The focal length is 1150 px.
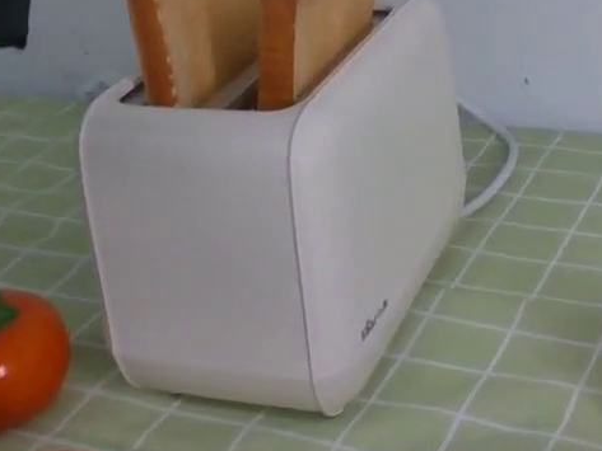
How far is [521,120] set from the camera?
2.840 ft

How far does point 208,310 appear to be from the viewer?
53.7 cm

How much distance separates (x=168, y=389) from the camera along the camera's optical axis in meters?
0.584

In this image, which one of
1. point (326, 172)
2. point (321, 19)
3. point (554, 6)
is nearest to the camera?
point (326, 172)

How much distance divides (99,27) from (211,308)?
543 millimetres

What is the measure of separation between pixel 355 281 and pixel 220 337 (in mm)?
68

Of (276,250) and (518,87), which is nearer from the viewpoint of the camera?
(276,250)

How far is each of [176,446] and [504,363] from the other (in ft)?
0.563

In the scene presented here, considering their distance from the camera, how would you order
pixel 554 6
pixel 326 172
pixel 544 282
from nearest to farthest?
pixel 326 172, pixel 544 282, pixel 554 6

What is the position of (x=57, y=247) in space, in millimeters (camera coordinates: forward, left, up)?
(797, 165, -15)

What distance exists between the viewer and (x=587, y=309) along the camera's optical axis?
631mm

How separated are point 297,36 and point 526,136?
0.377 meters

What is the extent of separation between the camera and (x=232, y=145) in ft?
1.638

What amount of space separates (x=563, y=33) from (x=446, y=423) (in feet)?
1.208

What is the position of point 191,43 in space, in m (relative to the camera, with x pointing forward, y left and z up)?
(0.548, 0.052, 0.087)

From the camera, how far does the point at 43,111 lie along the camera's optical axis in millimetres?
1049

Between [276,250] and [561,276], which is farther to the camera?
[561,276]

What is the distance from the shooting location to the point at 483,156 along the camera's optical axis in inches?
32.36

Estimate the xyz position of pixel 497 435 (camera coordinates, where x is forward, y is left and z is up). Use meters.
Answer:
(0.545, -0.093, -0.099)

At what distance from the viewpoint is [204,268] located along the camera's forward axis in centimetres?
52.5

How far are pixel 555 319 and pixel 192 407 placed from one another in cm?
20.0

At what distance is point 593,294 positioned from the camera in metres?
0.644
